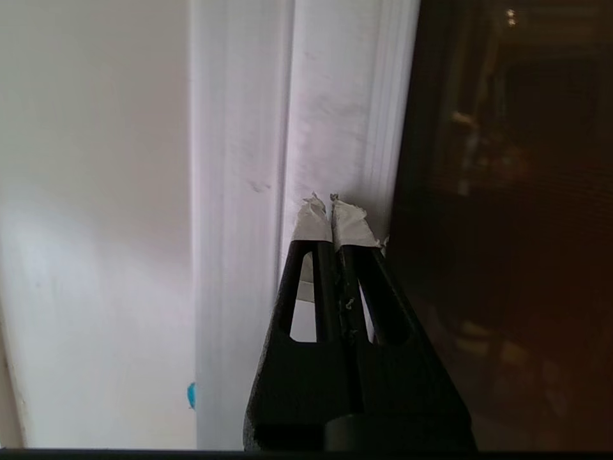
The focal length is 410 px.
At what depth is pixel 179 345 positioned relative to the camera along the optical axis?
46.3 centimetres

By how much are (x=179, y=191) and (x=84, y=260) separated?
186 millimetres

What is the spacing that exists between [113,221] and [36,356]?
1.104ft

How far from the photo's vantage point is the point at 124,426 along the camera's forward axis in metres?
0.57

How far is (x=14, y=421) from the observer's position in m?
0.71

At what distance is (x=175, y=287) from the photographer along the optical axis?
0.43 metres

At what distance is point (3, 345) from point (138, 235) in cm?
41.8

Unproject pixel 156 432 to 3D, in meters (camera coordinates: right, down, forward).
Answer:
(-0.201, 0.270, 0.544)

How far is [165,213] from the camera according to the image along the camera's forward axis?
0.41m

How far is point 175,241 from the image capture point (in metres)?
0.41

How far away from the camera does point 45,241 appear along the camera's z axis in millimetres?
510

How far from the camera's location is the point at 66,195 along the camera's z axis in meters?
0.46

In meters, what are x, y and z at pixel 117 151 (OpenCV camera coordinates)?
(-0.187, -0.078, 0.404)

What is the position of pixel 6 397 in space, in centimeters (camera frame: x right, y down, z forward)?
(-51.5, 28.8, 69.0)

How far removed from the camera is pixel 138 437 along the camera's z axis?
56.7 cm
